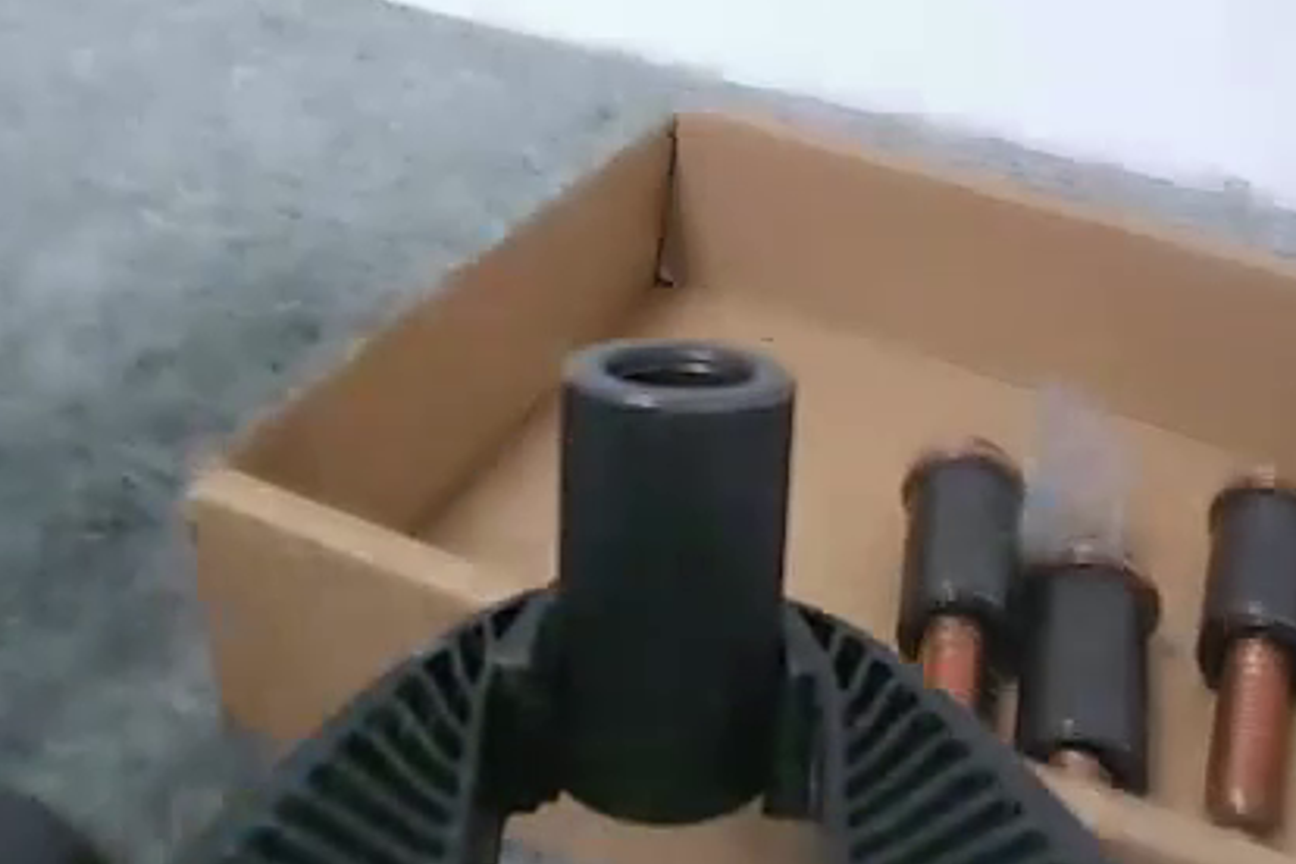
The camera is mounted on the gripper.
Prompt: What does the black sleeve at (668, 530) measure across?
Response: My estimate is 1.8 cm.

